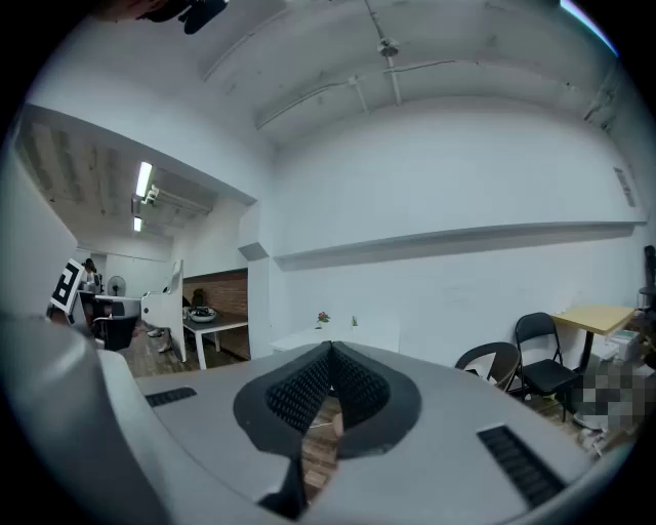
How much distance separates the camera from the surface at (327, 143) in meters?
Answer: 1.59 metres
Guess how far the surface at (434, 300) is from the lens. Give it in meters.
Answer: 1.12 metres
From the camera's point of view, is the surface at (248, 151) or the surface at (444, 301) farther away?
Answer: the surface at (248, 151)
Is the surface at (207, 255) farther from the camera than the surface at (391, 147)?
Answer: yes
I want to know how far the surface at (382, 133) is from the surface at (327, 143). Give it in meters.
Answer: 0.66 metres
